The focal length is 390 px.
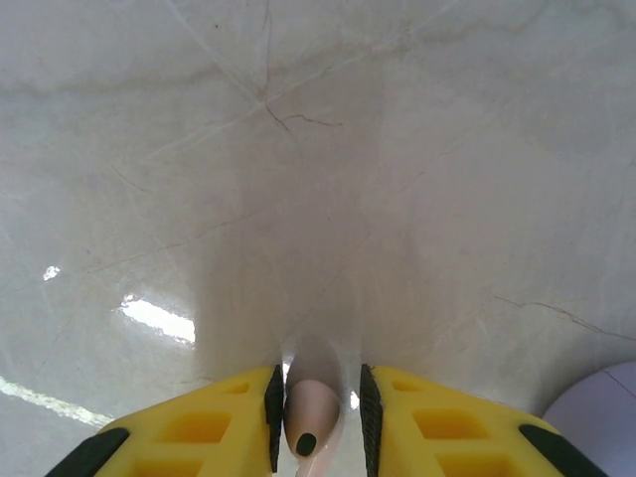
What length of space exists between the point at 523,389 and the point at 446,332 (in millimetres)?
27

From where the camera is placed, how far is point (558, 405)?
9.0 cm

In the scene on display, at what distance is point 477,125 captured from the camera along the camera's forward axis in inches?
3.01

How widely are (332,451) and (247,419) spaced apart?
4.4cm

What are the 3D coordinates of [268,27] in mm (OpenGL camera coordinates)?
(-8, 38, -70)

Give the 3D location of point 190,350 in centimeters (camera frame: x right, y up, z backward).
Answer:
(-2.8, -2.6, -9.0)

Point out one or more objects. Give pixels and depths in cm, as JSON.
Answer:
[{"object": "held earbud", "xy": [305, 417], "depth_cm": 8.7}, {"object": "table", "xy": [298, 149], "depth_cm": 7.7}]

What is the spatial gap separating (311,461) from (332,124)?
8.0cm

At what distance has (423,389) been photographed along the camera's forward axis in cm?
7.4

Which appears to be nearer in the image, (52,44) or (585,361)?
(52,44)

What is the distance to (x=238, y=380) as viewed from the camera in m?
0.080

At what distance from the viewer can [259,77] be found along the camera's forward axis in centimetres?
7.3

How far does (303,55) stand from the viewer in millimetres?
72

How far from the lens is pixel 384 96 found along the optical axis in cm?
7.4

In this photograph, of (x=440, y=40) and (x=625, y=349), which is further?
(x=625, y=349)

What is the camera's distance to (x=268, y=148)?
0.077 metres

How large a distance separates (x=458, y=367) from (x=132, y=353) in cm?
7.7

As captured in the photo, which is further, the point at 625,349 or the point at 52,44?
the point at 625,349
